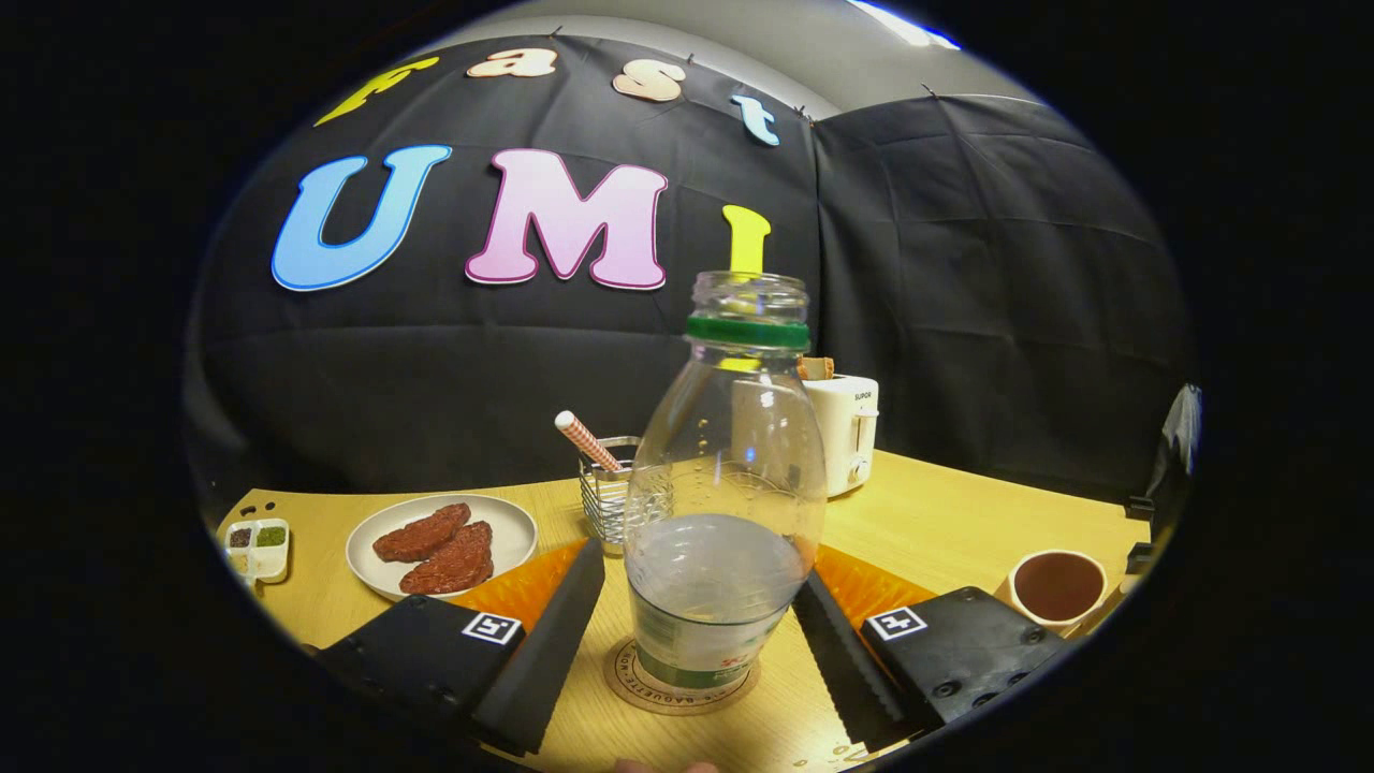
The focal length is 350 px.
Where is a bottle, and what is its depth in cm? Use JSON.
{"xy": [727, 479], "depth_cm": 8.3}
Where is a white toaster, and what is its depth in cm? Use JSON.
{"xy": [846, 393], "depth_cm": 37.3}
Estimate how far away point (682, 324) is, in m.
0.621
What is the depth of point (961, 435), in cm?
72.7
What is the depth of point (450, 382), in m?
0.386
